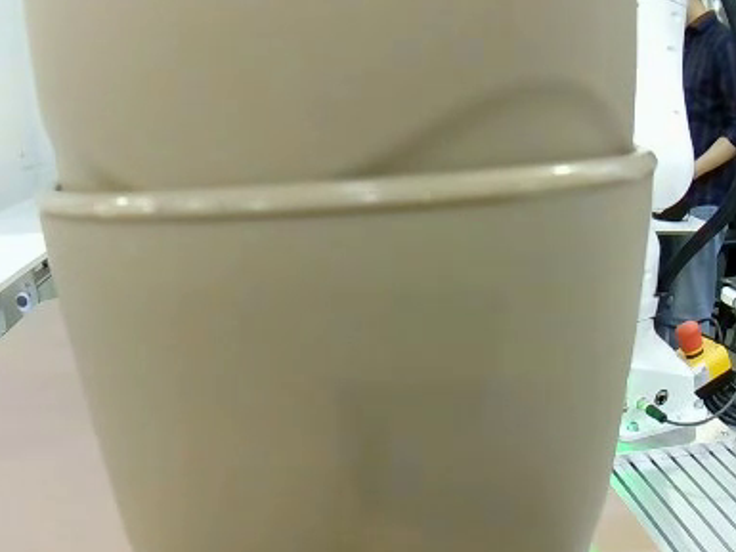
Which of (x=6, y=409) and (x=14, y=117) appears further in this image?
(x=14, y=117)

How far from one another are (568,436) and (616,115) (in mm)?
33

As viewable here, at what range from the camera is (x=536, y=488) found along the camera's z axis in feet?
0.233

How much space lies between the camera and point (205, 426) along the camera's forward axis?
0.065 meters

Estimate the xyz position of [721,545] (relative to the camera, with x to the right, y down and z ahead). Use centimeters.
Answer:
(36.9, 26.6, 61.1)

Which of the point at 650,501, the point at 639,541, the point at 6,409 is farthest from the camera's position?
the point at 650,501

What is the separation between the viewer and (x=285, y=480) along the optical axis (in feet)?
0.216

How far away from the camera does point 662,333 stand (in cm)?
93.7

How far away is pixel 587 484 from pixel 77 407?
0.616m

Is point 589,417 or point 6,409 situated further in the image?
point 6,409

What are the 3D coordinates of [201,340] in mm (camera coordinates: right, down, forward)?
(-15, 6, 61)

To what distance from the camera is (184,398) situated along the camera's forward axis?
64mm

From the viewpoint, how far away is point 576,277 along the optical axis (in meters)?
0.064

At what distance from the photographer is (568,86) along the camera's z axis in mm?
60

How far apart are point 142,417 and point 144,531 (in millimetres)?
18

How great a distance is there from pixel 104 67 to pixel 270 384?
0.032 meters

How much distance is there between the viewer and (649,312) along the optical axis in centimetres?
83.0

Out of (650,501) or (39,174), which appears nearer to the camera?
(650,501)

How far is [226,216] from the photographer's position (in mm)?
57

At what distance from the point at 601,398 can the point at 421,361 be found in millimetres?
24

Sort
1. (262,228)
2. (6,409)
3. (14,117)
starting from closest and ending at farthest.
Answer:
1. (262,228)
2. (6,409)
3. (14,117)

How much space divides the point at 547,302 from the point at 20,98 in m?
3.546

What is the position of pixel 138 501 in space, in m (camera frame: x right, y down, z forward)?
(-0.026, 0.026, 0.074)
